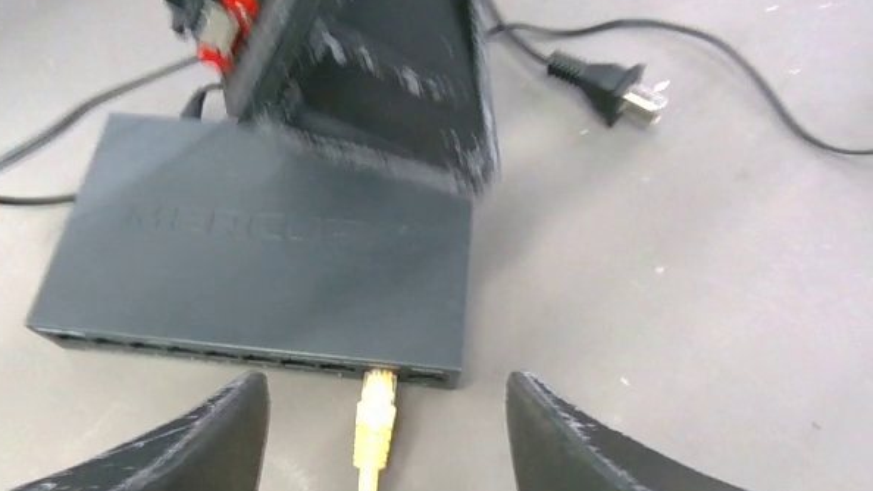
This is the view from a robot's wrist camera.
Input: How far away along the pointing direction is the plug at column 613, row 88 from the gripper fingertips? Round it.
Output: 16 centimetres
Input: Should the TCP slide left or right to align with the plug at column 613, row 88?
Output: Right
